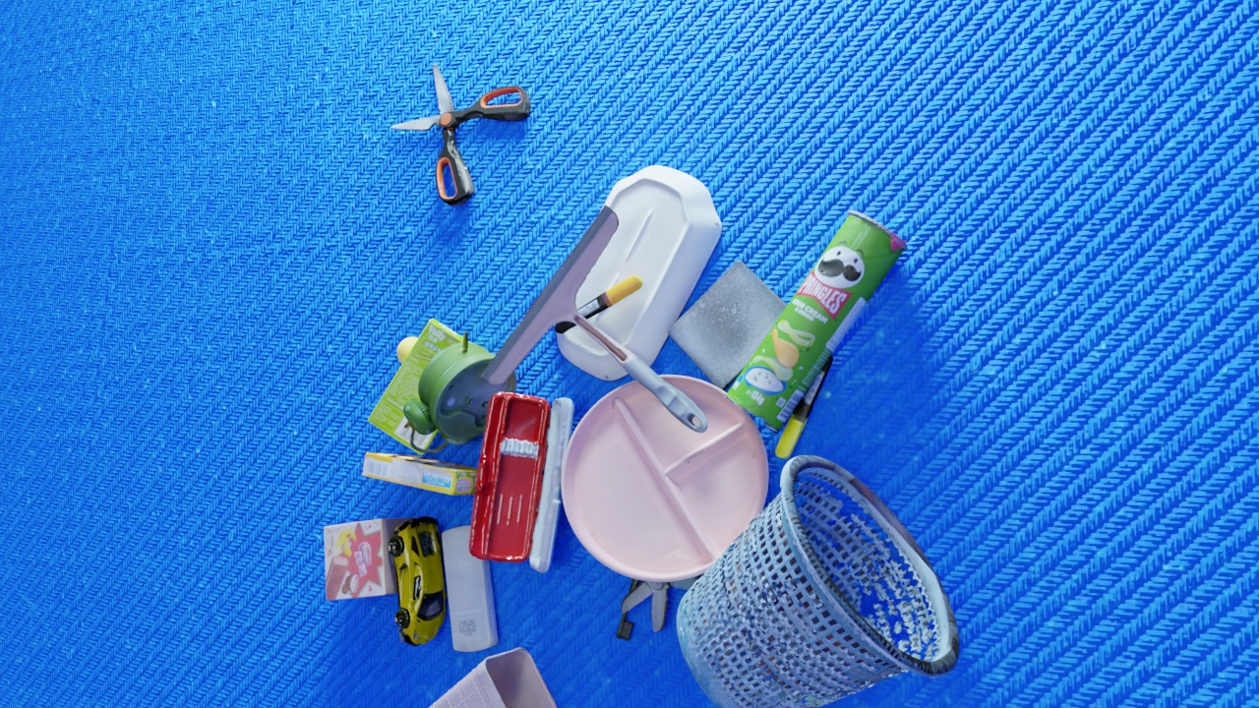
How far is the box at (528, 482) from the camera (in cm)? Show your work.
Opposite edges: (531, 395), (506, 561)
True span parallel to the image plane ≈ 19.6 cm
Span in the image = √((531 − 506)² + (561 − 395)²) = 168 px
Focal length ≈ 900 px
Depth = focal length × true span ÷ span in the image = 900 × 19.6 ÷ 168 = 105.0 cm
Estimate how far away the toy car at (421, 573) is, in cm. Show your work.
Opposite edges: (412, 519), (424, 644)
True span parallel to the image plane ≈ 15.5 cm
Span in the image = √((424 − 412)² + (644 − 519)²) = 126 px
Depth = focal length × true span ÷ span in the image = 900 × 15.5 ÷ 126 = 110.7 cm
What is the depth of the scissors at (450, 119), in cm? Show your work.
Opposite edges: (521, 87), (441, 200)
True span parallel to the image plane ≈ 18.7 cm
Span in the image = √((521 − 441)² + (200 − 87)²) = 138 px
Depth = focal length × true span ÷ span in the image = 900 × 18.7 ÷ 138 = 122.0 cm
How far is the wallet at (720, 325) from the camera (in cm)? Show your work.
Opposite edges: (769, 288), (695, 364)
True span parallel to the image plane ≈ 12.0 cm
Span in the image = √((769 − 695)² + (364 − 288)²) = 106 px
Depth = focal length × true span ÷ span in the image = 900 × 12.0 ÷ 106 = 101.9 cm
